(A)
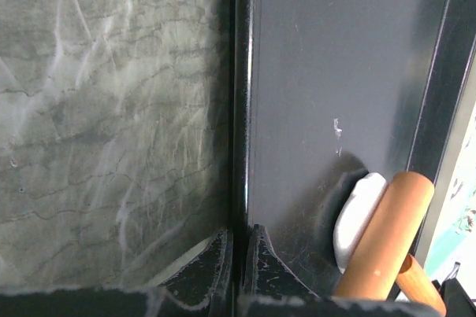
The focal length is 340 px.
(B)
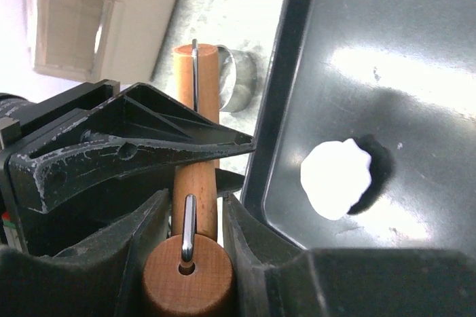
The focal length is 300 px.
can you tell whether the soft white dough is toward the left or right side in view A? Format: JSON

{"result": "right"}

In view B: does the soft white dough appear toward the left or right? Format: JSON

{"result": "right"}

